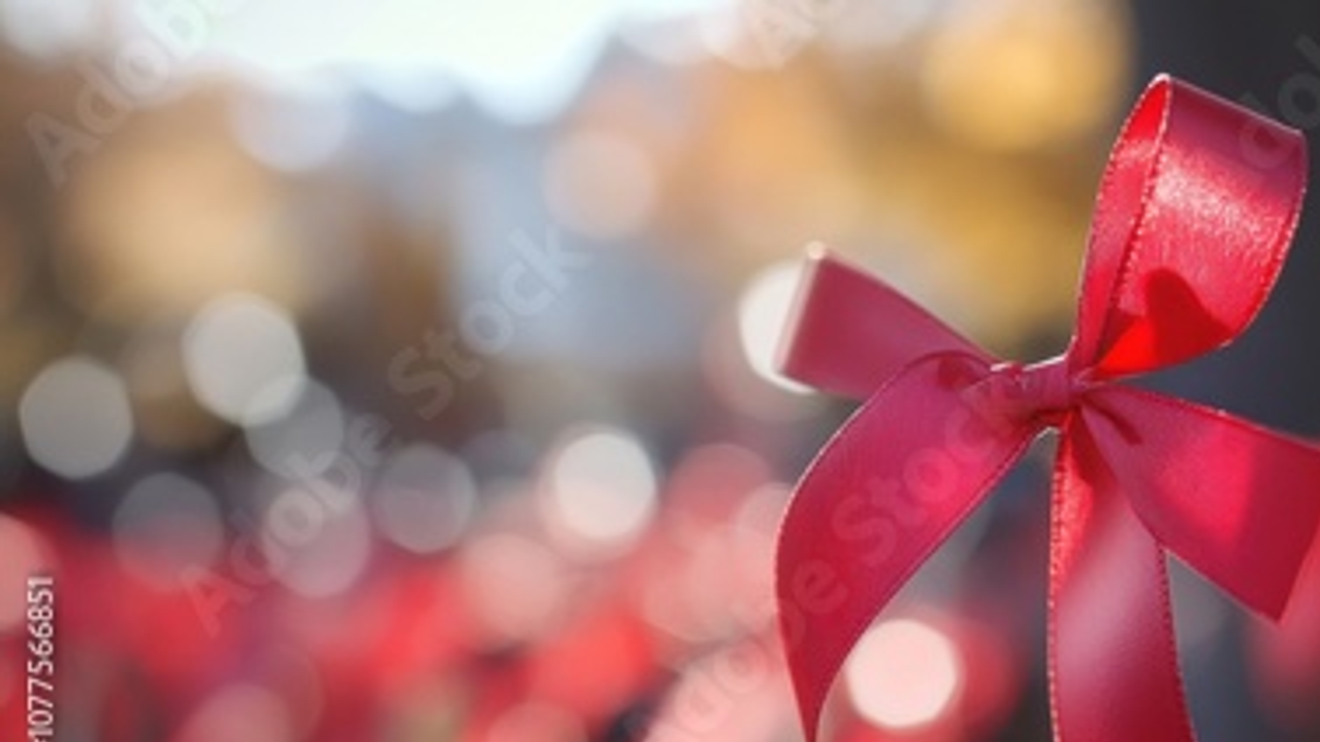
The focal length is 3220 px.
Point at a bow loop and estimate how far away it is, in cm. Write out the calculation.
Position in the image: (1185, 229)
Edges: (1115, 376), (1237, 106)
Size in the image = sqrt((1237 - 1115)**2 + (376 - 106)**2) = 296 px
Real size ~ 5.0 cm
Depth = focal length * real size / size in the image = 3220 * 5.0 / 296 = 54.4 cm
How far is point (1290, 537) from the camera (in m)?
0.535
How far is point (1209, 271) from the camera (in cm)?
54.4
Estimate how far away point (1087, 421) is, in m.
0.553
